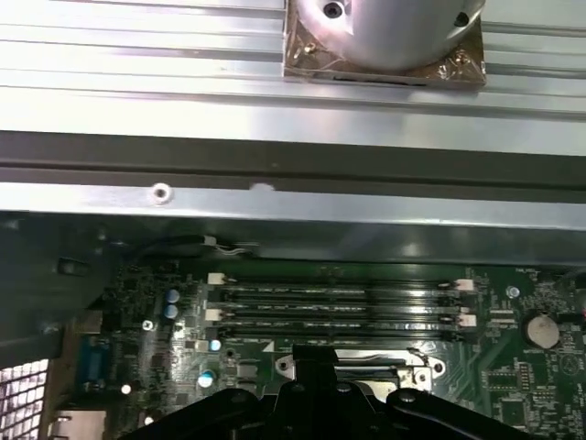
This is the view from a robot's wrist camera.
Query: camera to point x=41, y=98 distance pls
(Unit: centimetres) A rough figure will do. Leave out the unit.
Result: 26
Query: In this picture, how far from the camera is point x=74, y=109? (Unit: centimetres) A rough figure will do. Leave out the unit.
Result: 26
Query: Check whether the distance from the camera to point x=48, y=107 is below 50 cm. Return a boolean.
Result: True
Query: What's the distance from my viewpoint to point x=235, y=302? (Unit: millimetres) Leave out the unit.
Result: 223
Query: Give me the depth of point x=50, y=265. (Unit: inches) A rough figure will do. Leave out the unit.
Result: 5
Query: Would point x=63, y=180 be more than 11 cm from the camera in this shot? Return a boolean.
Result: False
